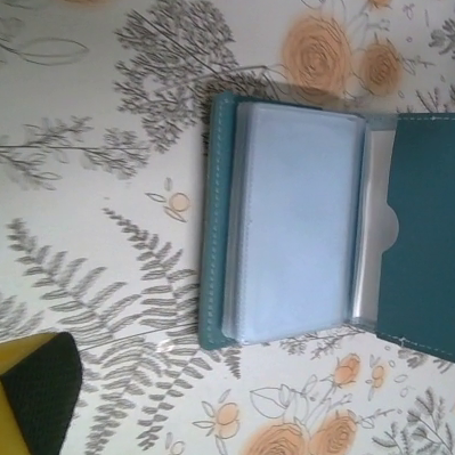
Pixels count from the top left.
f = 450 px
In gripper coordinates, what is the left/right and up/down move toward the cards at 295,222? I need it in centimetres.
You'd move 0.4 centimetres to the right and 2.3 centimetres down.
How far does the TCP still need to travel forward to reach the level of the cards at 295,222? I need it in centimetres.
It's 9.3 centimetres.
